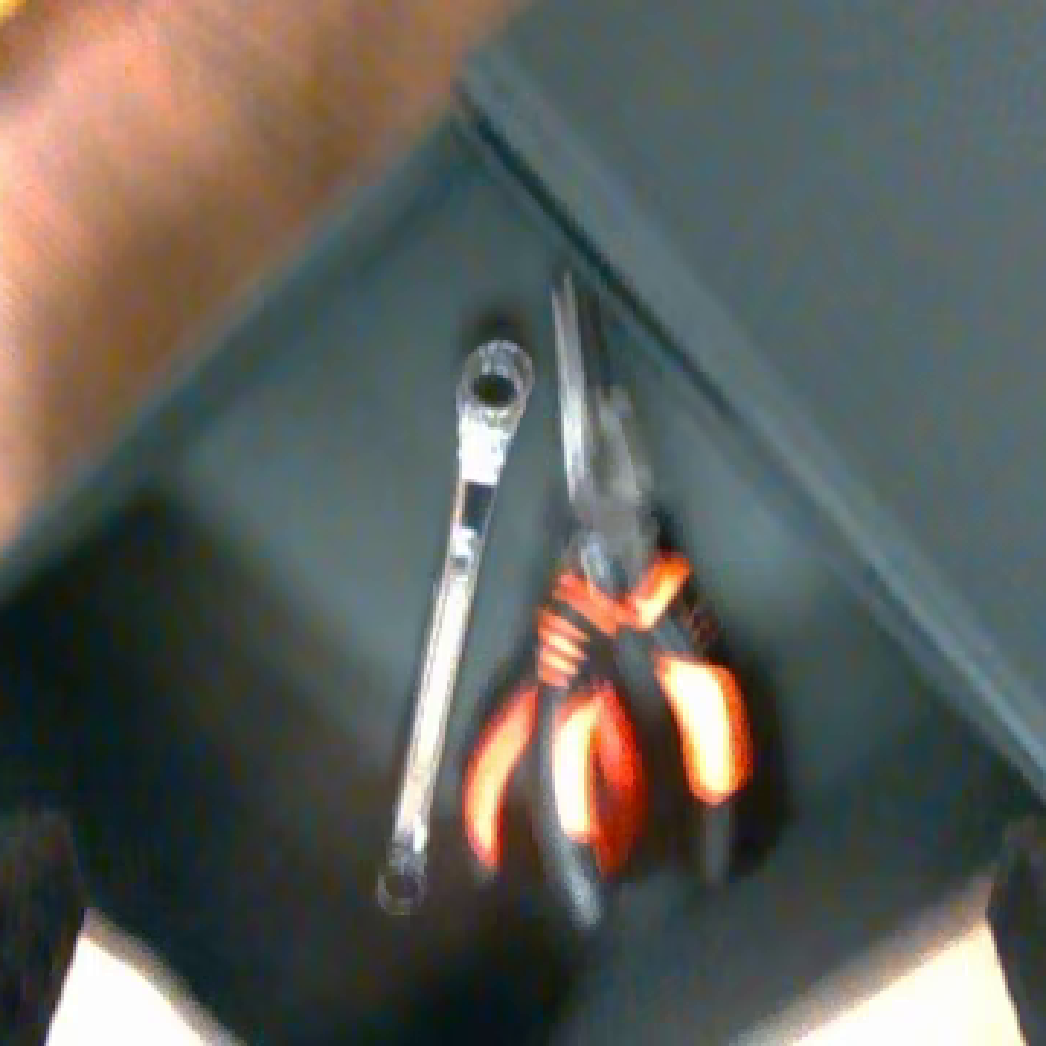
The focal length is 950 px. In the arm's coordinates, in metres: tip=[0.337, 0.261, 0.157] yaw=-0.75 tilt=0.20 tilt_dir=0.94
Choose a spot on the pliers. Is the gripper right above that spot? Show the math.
Pliers: at (623, 599)
Where the gripper would land: (553, 503)
Gap right in the picture ≈ 0.019 m
Gap up in the picture ≈ -0.023 m
Picture right, in the arm's axes = (cos(yaw), sin(yaw)) = (cos(-0.75), sin(-0.75)) = (0.732, -0.682)
Picture up, in the arm's axes = (-sin(yaw), cos(yaw)) = (0.682, 0.732)
Move = gap right · picture right + gap up · picture up = 0.019 · (0.732, -0.682) + (-0.023) · (0.682, 0.732) = (-0.002, -0.030) m
Target = tip + move = (0.337, 0.261) + (-0.002, -0.030) = (0.335, 0.231) m
Distance to move = √((-0.002)² + (-0.030)²) = 0.030 m
Lined up (within 0.02 m)? 0.030 ≥ 0.02, so no
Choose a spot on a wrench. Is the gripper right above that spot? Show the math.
Wrench: at (495, 382)
Where the gripper would land: (553, 503)
Gap right in the picture ≈ -0.016 m
Gap up in the picture ≈ 0.035 m
Picture right, in the arm's axes = (cos(yaw), sin(yaw)) = (cos(-0.75), sin(-0.75)) = (0.732, -0.682)
Picture up, in the arm's axes = (-sin(yaw), cos(yaw)) = (0.682, 0.732)
Move = gap right · picture right + gap up · picture up = -0.016 · (0.732, -0.682) + 0.035 · (0.682, 0.732) = (0.012, 0.037) m
Target = tip + move = (0.337, 0.261) + (0.012, 0.037) = (0.349, 0.298) m
Distance to move = √(0.012² + 0.037²) = 0.039 m
Lined up (within 0.02 m)? 0.039 ≥ 0.02, so no
